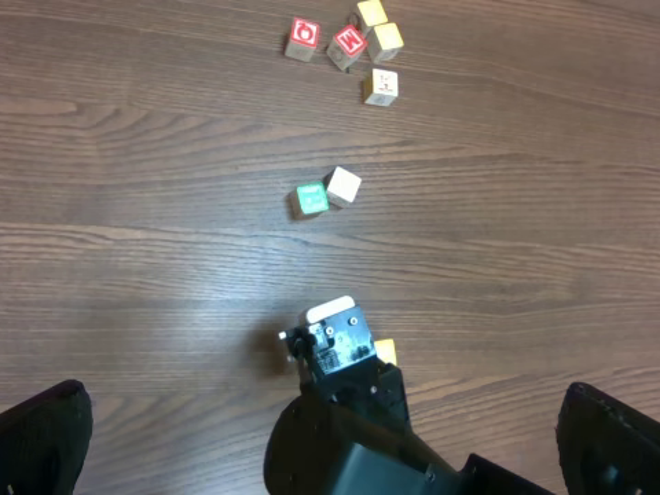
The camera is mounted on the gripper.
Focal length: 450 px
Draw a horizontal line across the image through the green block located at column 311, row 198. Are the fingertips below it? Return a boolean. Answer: true
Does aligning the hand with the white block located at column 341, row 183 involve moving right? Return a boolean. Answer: true
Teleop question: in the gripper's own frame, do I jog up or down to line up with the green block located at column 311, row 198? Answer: down
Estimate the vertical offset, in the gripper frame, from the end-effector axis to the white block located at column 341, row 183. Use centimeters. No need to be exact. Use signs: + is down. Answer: 7
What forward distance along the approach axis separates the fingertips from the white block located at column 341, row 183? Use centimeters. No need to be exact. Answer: 39
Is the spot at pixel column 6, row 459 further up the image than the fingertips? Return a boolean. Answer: false
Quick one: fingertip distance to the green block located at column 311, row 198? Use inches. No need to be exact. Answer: 15
